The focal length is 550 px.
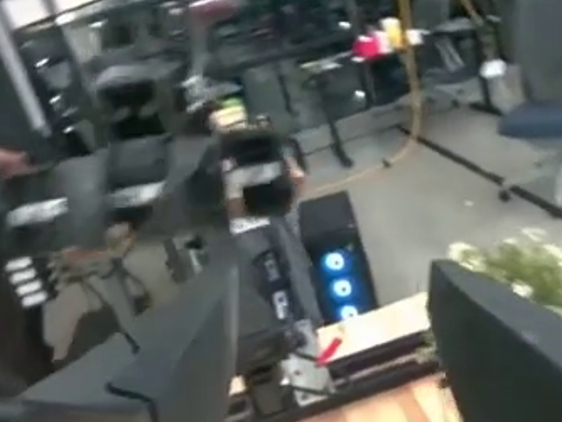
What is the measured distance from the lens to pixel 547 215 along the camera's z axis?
112.99 inches

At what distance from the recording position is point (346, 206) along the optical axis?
230.9 cm

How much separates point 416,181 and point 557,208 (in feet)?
3.63

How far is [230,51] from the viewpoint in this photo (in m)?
4.96

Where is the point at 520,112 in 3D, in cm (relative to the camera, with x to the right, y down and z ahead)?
(129.2, -53.3, 290.7)

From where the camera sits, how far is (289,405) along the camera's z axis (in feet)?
2.38

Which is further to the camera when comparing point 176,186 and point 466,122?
point 466,122

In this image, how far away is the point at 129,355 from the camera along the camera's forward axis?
6.9 centimetres

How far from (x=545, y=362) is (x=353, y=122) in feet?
16.62

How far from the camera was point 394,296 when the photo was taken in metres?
2.62

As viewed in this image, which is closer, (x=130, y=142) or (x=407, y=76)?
(x=130, y=142)

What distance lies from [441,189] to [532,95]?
2.758 ft

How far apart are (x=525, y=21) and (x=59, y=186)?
10.641 ft

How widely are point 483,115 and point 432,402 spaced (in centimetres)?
457.5

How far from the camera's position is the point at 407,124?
5.09m

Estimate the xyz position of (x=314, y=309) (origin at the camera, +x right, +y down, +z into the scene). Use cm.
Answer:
(12.4, 35.6, 202.1)

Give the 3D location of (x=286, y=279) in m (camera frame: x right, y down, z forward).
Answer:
(0.020, 0.248, 2.035)

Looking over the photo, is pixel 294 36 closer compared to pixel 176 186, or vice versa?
pixel 176 186

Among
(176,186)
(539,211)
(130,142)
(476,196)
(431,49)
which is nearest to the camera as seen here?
(176,186)

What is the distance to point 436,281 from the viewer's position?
0.339 ft

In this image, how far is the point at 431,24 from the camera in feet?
15.21

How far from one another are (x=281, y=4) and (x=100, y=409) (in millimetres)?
5045

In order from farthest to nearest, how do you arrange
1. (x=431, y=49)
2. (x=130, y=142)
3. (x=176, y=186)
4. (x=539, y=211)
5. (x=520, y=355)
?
(x=431, y=49)
(x=539, y=211)
(x=130, y=142)
(x=176, y=186)
(x=520, y=355)
